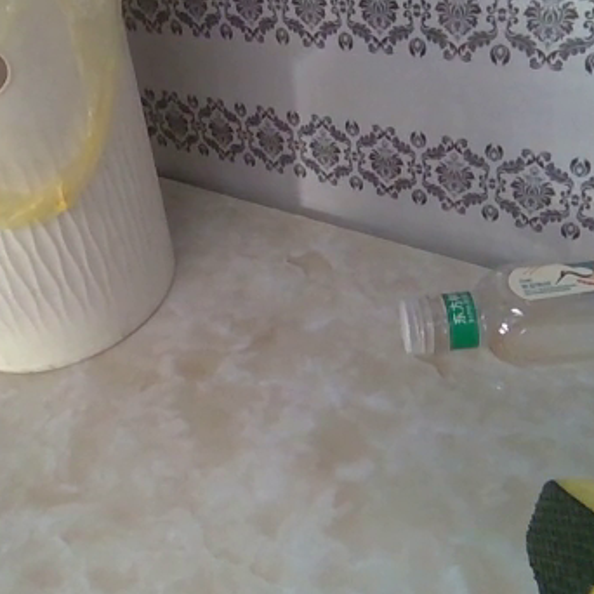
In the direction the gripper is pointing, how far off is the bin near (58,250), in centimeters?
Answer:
38.2 cm
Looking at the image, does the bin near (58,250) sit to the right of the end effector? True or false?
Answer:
false
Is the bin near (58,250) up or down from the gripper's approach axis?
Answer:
down
